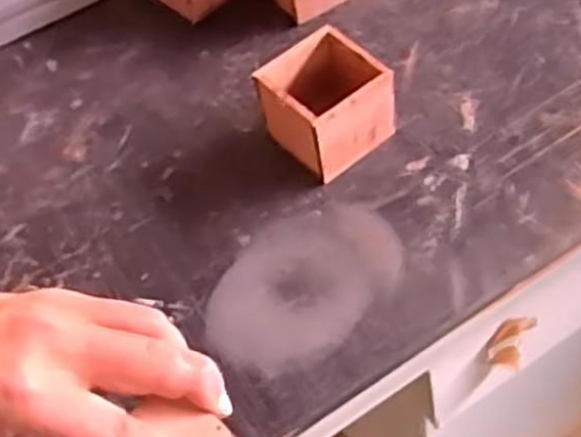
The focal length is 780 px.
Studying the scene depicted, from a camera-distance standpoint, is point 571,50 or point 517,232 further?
point 571,50

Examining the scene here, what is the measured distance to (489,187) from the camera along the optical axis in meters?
0.482

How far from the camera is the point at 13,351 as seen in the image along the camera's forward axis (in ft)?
1.081

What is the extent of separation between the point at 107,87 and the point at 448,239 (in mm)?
274

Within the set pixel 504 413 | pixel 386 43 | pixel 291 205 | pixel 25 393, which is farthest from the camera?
pixel 504 413

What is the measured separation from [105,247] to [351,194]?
0.154 meters

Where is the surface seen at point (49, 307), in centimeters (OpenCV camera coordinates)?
(-10.7, 4.0, 35.3)

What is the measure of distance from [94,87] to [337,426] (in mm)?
298

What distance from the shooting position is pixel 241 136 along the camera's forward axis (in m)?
0.535

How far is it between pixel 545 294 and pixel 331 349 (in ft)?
0.708

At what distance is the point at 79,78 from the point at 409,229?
27.5cm

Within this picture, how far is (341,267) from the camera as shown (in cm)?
46.2

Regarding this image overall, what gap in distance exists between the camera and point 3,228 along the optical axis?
50.6 centimetres

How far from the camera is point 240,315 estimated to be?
44.8 cm

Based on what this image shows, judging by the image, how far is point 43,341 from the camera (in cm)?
33.8

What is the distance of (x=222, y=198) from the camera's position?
0.507 metres

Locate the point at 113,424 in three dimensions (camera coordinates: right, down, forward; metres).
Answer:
(-0.074, 0.086, 0.331)

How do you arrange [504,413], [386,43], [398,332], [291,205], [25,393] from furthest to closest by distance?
[504,413] → [386,43] → [291,205] → [398,332] → [25,393]

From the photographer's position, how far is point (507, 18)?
0.565m

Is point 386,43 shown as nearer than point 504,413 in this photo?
Yes

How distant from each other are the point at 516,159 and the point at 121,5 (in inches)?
13.03

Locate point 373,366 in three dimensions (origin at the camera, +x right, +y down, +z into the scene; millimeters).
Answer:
(46, 81, 423)

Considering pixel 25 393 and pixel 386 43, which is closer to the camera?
pixel 25 393
